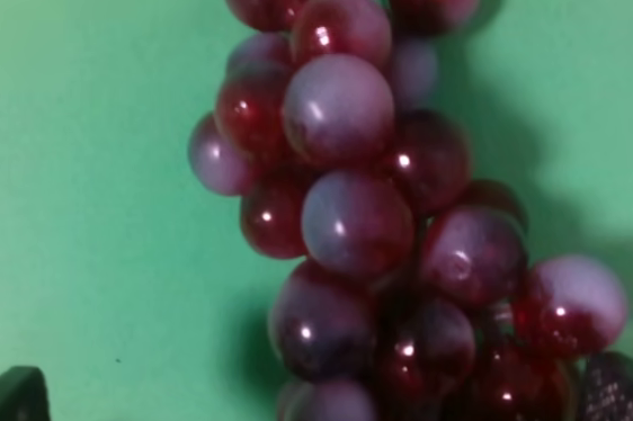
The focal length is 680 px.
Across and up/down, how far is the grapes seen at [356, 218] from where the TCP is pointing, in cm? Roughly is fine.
Right 1 centimetre, up 3 centimetres
